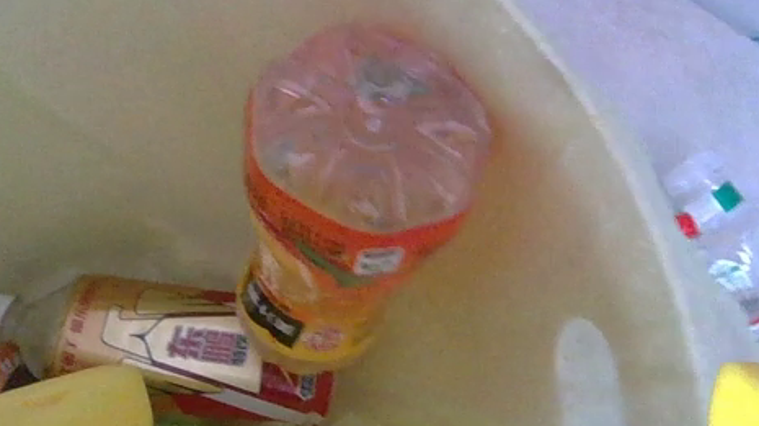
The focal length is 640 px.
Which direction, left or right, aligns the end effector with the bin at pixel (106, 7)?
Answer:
left
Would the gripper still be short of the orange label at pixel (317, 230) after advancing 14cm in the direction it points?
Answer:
nope
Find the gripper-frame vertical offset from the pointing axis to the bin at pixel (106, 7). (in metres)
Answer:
0.028m up
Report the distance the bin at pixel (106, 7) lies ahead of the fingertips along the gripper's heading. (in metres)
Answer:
0.124m
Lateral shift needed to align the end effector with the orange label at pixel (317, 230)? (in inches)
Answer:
1.0in left
